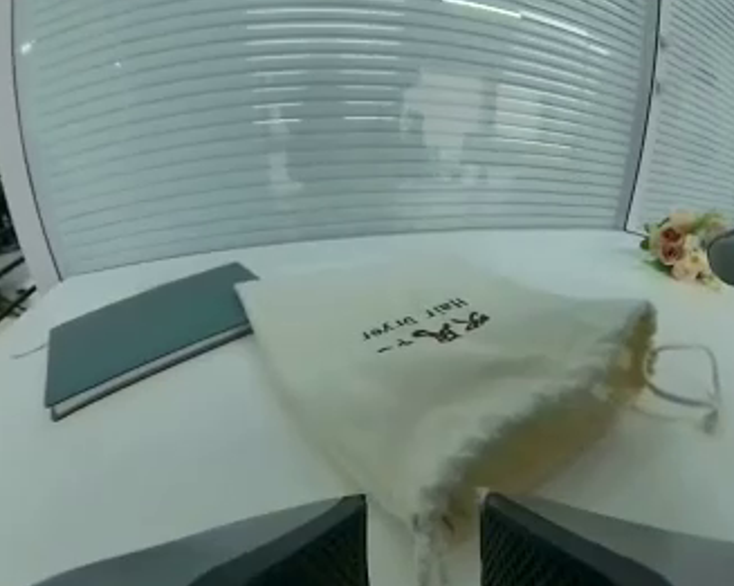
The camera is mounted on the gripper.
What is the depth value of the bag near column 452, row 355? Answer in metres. It's 0.216 m away.
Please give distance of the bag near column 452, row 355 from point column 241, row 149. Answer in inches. My estimate is 16.7 in.
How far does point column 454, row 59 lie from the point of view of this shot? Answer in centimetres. Depth: 45.5 cm.
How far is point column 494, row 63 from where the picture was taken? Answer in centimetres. It's roughly 46.3 cm from the lens.
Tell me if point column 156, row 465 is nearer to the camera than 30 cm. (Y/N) Y.
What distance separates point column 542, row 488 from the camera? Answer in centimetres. Point column 542, row 488 sits about 13.5 cm away.
